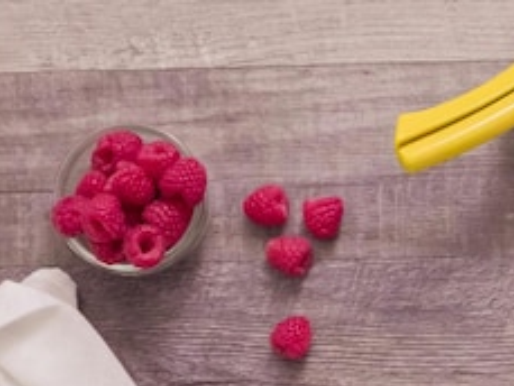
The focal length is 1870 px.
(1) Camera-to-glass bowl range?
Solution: ~94.3cm
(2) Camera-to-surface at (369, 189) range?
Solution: ~95.3cm
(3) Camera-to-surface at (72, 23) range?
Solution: ~95.8cm
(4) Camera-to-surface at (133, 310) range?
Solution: ~95.1cm
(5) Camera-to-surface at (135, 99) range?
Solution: ~95.9cm
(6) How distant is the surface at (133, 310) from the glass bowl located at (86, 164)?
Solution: ~7.7cm
